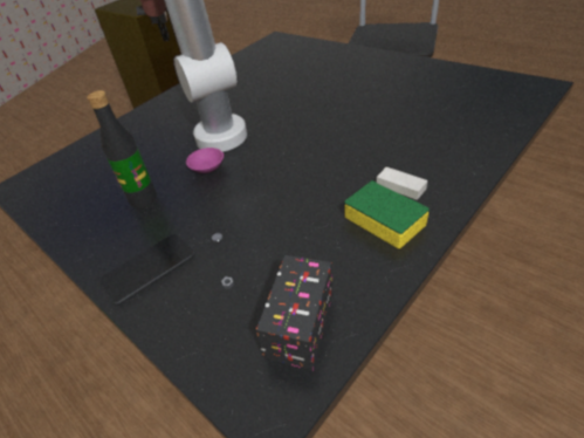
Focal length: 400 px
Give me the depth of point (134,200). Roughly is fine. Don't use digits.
Seventy-nine centimetres.

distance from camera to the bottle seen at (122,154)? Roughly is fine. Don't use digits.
Seventy-two centimetres.

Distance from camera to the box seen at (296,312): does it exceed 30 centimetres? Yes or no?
Yes.

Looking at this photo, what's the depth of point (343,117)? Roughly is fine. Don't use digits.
Ninety-seven centimetres.

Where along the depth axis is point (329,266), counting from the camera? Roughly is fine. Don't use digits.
Fifty-five centimetres.

